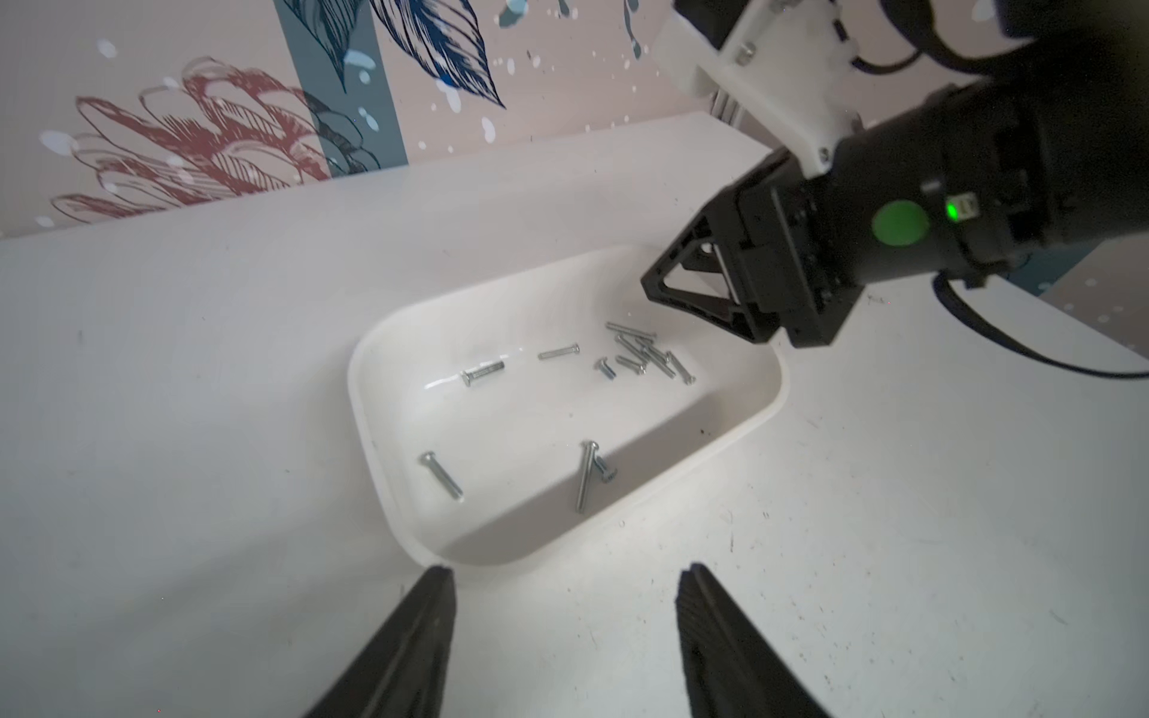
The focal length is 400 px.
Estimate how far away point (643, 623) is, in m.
0.214
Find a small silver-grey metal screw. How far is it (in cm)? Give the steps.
Location: (428, 459)
Endpoints: (424, 453), (463, 497)
Apparent size = sqrt((463 - 424)^2 + (497 - 453)^2) = 59 px
Real size: about 3.7 cm
Depth = focal length * real size / apparent size = 400 * 3.7 / 59 = 25.1 cm
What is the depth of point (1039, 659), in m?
0.226
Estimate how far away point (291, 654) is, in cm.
19.3
